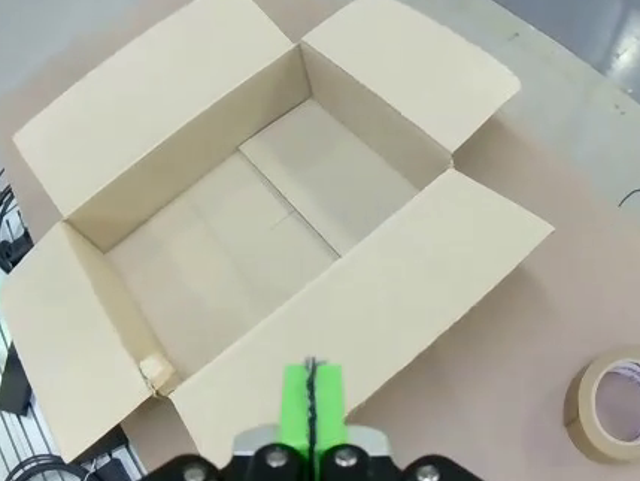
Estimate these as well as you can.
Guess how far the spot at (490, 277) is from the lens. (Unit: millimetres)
447 mm
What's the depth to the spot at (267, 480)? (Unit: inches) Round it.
4 in
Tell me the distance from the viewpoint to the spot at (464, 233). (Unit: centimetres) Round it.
47 cm
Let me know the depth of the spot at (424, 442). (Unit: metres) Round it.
0.49 m
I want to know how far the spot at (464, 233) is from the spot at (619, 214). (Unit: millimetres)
236 mm
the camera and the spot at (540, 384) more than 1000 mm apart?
no
